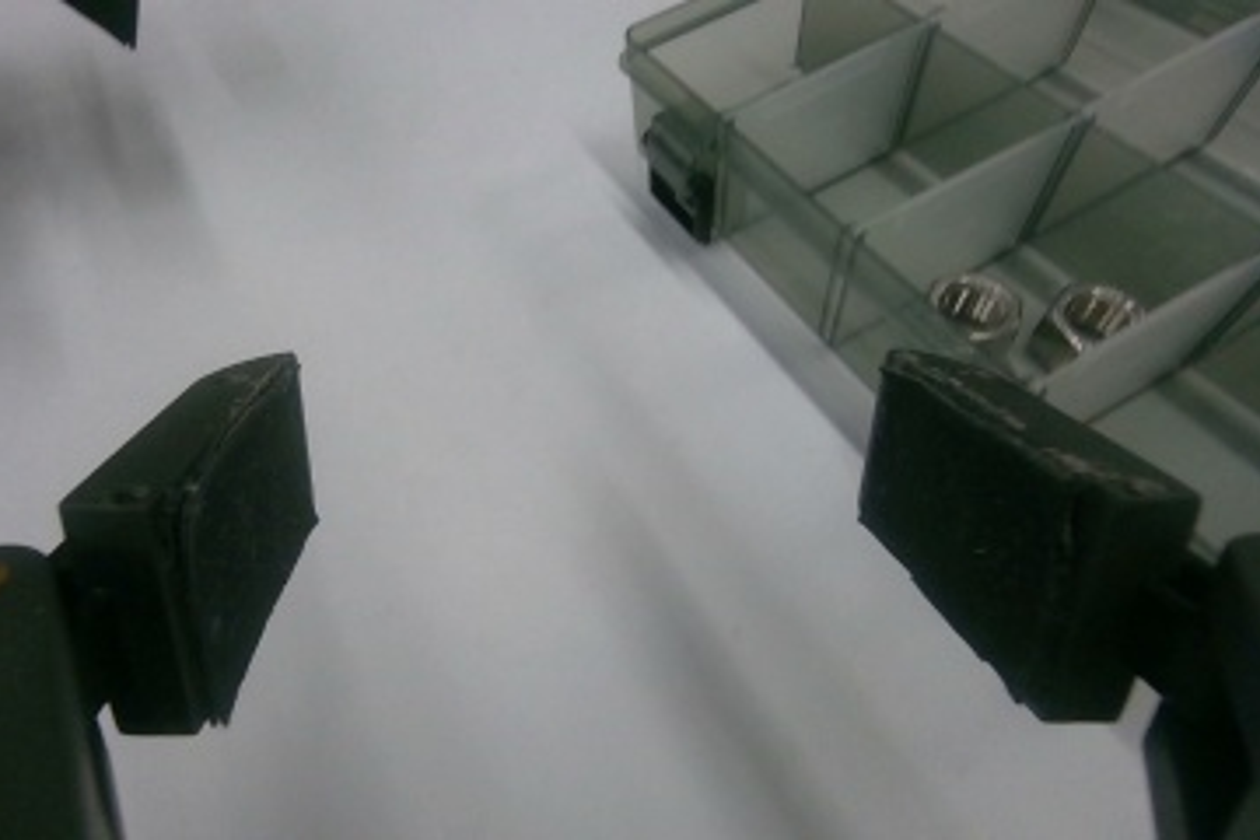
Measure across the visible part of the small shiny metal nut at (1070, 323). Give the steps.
True size ~ 2.6 cm
Edge pixels: (1026, 349), (1123, 294)
Size in pixels = sqrt((1123 - 1026)**2 + (349 - 294)**2) = 112 px
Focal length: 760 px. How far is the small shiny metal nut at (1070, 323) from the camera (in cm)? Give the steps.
Distance = focal length * true size / size in pixels = 760 * 2.6 / 112 = 17.6 cm
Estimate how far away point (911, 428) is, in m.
0.092
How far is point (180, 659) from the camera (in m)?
0.071
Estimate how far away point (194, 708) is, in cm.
7.3
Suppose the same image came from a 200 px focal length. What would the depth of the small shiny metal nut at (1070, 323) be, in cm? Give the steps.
Distance = focal length * true size / size in pixels = 200 * 2.6 / 112 = 4.6 cm
